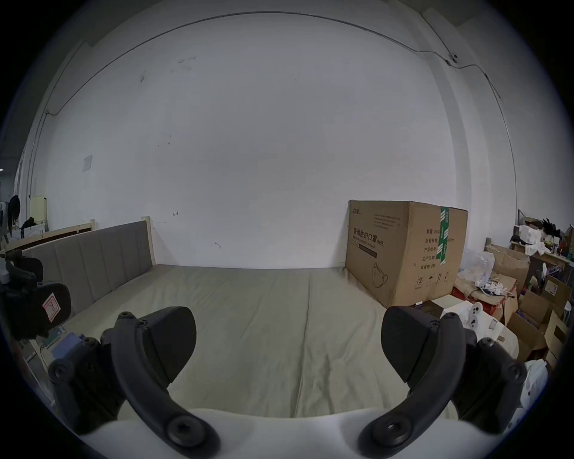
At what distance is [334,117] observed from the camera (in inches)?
40.45

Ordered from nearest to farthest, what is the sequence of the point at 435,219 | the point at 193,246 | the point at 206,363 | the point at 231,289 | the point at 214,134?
the point at 206,363 < the point at 435,219 < the point at 231,289 < the point at 214,134 < the point at 193,246

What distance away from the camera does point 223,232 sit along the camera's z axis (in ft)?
3.65

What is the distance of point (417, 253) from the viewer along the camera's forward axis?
1.927 ft

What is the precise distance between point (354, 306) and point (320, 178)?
82.0 centimetres

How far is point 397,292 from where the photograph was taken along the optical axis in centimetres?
61.5

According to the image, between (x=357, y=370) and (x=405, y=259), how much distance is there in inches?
18.49

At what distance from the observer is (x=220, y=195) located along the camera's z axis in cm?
107.3

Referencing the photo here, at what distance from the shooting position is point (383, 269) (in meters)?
0.73

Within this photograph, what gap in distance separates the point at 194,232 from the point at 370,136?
4.858 ft

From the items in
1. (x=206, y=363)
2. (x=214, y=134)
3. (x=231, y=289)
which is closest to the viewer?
(x=206, y=363)

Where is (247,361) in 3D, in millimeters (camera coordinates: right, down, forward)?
(-116, 389, 394)

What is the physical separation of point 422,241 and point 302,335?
24.43 inches

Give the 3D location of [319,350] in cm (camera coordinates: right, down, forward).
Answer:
(10.3, 38.3, 44.4)

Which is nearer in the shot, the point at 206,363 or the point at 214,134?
the point at 206,363

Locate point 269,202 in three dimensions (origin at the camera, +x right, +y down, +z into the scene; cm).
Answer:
(-11.5, -18.3, 110.9)

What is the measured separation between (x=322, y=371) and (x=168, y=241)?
1.27 metres

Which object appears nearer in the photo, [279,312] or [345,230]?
[279,312]

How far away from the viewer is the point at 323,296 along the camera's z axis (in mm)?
792

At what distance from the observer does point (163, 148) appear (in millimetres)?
967

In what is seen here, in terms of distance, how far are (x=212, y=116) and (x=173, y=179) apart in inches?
20.84

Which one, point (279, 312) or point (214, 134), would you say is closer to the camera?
point (279, 312)

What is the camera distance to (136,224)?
876 millimetres
